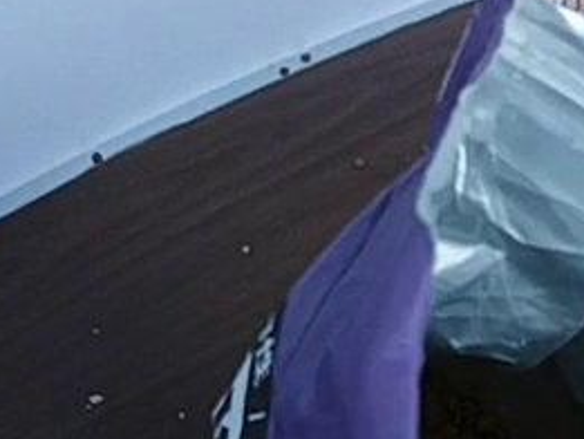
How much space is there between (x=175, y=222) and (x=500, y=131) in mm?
403

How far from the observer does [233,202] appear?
1.740 ft

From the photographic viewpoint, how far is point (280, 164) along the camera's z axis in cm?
55.2

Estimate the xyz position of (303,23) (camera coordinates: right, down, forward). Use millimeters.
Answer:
(7, -168, 636)

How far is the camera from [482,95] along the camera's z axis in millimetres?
137

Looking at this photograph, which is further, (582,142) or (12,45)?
(12,45)

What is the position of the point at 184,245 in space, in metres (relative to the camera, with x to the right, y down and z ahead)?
(-0.073, 0.017, 0.508)

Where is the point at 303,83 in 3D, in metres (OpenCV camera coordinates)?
(0.008, -0.110, 0.610)

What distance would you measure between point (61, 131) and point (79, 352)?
188mm

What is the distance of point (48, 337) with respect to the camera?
0.469m

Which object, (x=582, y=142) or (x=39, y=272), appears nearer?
(x=582, y=142)

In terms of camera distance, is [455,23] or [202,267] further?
[455,23]

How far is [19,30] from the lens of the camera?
0.492 m

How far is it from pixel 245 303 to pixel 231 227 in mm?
64

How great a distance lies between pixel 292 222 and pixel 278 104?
0.409 feet

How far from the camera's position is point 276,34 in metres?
0.627

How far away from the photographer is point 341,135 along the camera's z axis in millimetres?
567

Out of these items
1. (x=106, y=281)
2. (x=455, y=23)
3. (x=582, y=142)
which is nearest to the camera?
(x=582, y=142)

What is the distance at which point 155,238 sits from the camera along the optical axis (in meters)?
0.515

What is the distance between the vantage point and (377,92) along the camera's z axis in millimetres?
598

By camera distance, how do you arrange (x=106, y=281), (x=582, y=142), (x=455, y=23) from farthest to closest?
(x=455, y=23), (x=106, y=281), (x=582, y=142)

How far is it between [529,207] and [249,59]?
0.513 metres

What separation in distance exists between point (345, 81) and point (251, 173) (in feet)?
0.406
